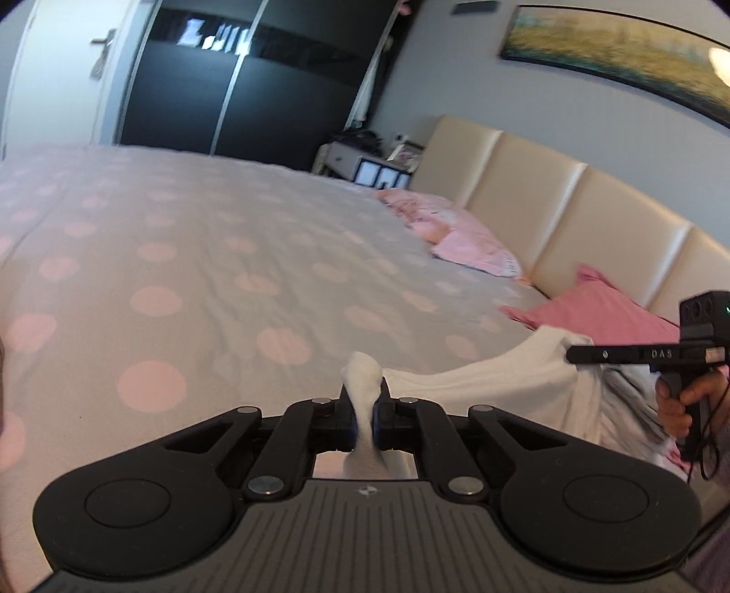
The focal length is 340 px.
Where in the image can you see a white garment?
(492, 388)

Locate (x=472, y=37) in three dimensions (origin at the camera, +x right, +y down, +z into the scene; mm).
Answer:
(564, -1437, 1353)

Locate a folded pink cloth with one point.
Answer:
[470, 241]

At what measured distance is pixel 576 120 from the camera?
976 millimetres

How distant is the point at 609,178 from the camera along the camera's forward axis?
2.783 ft

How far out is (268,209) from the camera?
77.2 cm

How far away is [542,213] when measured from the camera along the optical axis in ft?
3.488

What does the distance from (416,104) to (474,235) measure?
3.631 ft

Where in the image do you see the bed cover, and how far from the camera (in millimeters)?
[205, 273], 439 millimeters

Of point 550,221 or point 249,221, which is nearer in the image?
point 249,221

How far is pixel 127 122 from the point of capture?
1.398 metres

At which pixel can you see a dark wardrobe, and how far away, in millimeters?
(250, 91), 1658 millimeters

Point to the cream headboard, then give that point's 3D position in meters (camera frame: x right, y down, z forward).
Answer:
[570,205], at (0.688, -0.331, 0.972)

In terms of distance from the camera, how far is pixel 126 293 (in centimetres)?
33.1

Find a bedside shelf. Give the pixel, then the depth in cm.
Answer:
[365,164], 152.0 cm

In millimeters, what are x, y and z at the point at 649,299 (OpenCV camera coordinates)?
(834, -7, 748)

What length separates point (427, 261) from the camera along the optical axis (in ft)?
2.845

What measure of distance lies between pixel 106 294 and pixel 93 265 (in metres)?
0.073

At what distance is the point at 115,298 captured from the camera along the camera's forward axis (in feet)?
1.035

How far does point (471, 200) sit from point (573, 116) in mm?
577

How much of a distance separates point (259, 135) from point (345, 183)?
2.948 feet

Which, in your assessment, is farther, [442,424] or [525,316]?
[525,316]
